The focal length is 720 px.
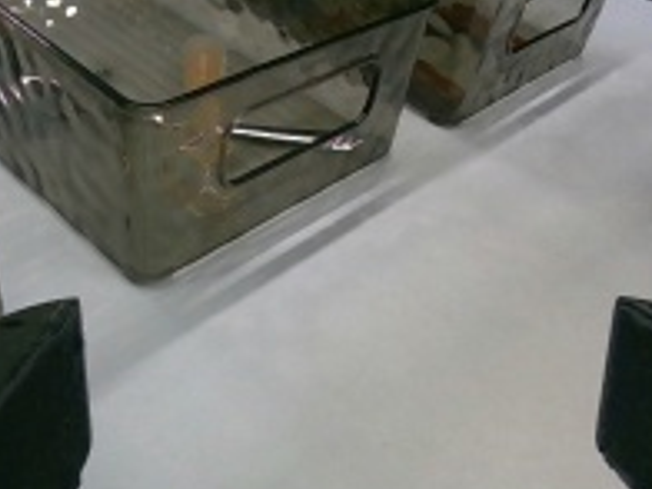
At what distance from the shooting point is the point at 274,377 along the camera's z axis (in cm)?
24.1

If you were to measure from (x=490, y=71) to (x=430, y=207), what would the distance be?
0.091m

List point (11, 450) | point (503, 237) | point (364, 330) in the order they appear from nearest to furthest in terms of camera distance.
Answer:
point (11, 450)
point (364, 330)
point (503, 237)

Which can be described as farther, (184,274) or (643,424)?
(184,274)

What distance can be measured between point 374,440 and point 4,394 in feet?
0.565

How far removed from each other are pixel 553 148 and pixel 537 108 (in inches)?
1.50

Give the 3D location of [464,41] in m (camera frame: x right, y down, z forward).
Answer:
(0.064, -0.095, 0.349)

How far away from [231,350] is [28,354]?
6.71 inches

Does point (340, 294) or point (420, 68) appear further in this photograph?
point (420, 68)

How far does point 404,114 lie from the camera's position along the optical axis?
0.380 m

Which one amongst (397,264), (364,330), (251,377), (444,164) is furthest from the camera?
(444,164)

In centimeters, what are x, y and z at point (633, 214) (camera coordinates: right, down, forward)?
(14.4, -1.3, 34.6)

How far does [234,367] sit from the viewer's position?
0.792ft

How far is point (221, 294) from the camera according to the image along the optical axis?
0.871 ft

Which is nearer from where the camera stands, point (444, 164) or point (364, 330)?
point (364, 330)

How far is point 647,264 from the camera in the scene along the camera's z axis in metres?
0.320

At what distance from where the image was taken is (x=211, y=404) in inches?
9.03

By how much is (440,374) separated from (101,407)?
11.6cm

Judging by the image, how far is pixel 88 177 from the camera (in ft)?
0.818

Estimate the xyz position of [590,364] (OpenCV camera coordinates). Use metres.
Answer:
(0.098, 0.045, 0.270)

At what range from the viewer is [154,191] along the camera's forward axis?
0.234 metres

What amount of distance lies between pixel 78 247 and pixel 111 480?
100mm

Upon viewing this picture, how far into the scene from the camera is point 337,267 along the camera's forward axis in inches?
11.26
